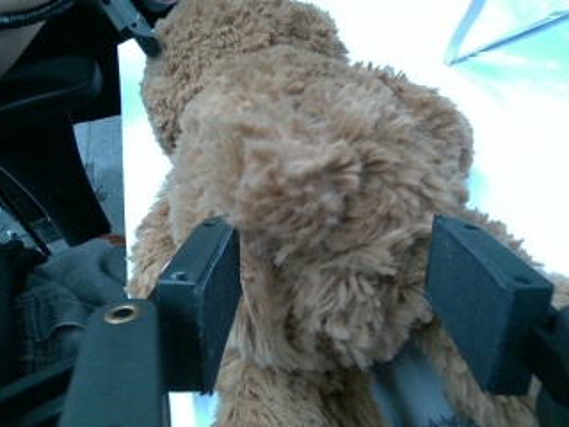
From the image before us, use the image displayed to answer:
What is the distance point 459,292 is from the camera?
0.085 m

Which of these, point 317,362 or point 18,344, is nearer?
point 317,362

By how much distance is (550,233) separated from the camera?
0.729 ft

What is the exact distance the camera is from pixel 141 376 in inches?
2.09

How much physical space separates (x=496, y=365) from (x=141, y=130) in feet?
1.236

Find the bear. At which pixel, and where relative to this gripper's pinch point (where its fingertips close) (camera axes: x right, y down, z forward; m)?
(320, 178), offset (-0.004, -0.015, -0.018)

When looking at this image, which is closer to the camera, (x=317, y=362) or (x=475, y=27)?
(x=317, y=362)

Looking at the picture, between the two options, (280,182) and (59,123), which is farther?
(59,123)

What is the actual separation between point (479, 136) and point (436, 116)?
101mm

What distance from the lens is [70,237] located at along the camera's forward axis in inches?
22.30

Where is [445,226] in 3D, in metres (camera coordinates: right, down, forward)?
(0.039, 0.003, 0.092)

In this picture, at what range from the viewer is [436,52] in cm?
35.6

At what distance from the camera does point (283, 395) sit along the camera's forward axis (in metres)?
0.139

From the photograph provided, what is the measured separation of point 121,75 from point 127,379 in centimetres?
47.9

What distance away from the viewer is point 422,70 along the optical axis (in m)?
0.344

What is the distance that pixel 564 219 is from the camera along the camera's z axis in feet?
0.740

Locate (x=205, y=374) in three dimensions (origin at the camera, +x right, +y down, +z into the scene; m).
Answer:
(-0.015, 0.030, 0.073)

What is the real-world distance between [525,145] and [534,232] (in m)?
0.076
